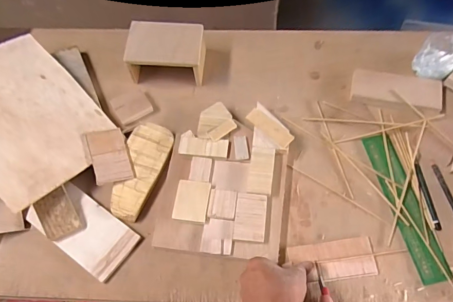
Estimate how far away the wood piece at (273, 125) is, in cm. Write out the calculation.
Endpoints: (251, 111), (290, 144)
Real size: about 8.5 cm
Size in pixels = sqrt((290 - 251)^2 + (144 - 111)^2) = 51 px
Focal length: about 360 px
Depth = focal length * real size / size in pixels = 360 * 8.5 / 51 = 60.0 cm
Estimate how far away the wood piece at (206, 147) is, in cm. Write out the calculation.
Endpoints: (178, 146), (228, 149)
Real size: about 8.2 cm
Size in pixels = sqrt((228 - 178)^2 + (149 - 146)^2) = 50 px
Depth = focal length * real size / size in pixels = 360 * 8.2 / 50 = 59.0 cm
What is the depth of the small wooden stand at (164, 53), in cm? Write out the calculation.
Endpoints: (123, 53), (205, 53)
Real size: about 15.0 cm
Size in pixels = 205 - 123 = 82 px
Depth = focal length * real size / size in pixels = 360 * 15.0 / 82 = 65.9 cm
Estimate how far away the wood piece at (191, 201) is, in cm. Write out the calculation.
Endpoints: (194, 181), (188, 221)
Real size: about 6.4 cm
Size in pixels = sqrt((194 - 188)^2 + (221 - 181)^2) = 40 px
Depth = focal length * real size / size in pixels = 360 * 6.4 / 40 = 57.6 cm
